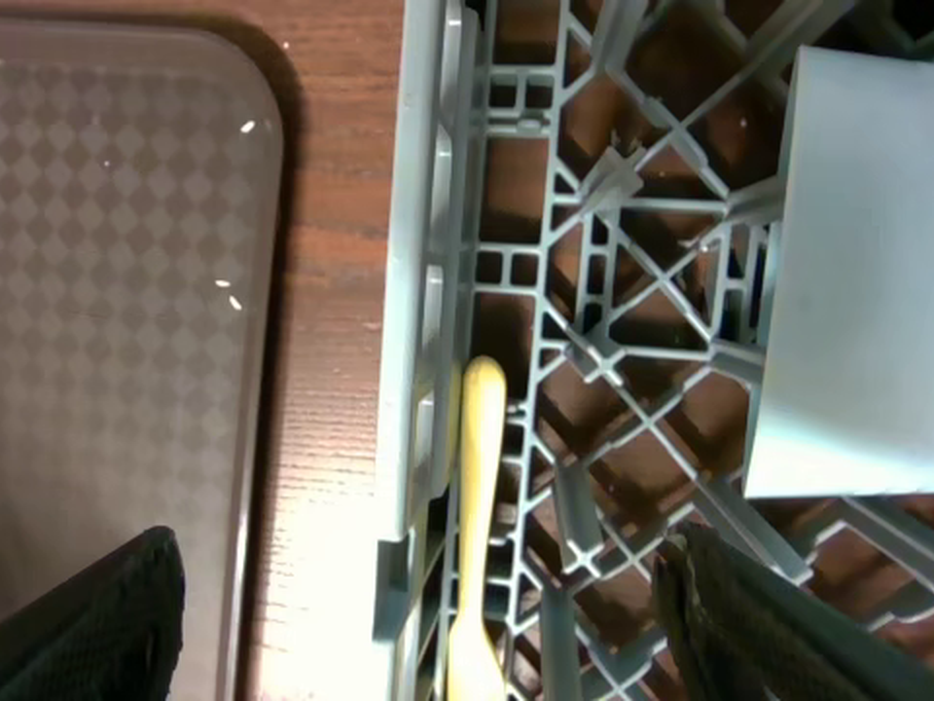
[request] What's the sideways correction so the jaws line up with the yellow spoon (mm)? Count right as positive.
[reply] +22
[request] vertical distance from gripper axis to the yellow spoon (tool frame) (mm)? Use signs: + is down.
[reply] +143
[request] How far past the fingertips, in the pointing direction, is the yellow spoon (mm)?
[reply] 115
